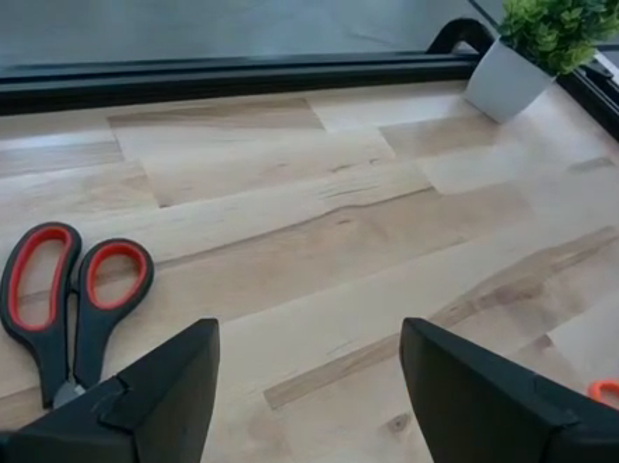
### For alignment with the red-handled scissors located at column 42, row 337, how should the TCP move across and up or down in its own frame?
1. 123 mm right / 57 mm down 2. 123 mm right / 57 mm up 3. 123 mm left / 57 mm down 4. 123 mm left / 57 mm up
3.

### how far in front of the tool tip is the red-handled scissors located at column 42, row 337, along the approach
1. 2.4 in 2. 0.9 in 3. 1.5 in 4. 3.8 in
4.

